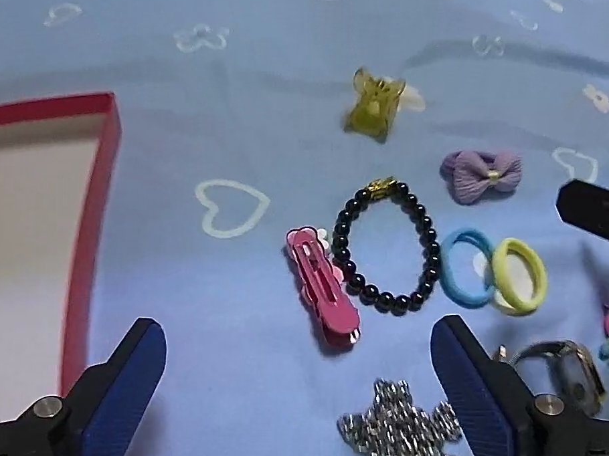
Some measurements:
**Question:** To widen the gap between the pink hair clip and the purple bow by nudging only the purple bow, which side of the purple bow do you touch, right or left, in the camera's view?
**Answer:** Left.

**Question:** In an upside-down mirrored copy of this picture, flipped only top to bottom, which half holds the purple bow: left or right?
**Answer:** Right.

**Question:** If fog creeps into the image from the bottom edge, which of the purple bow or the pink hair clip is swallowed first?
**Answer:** The pink hair clip.

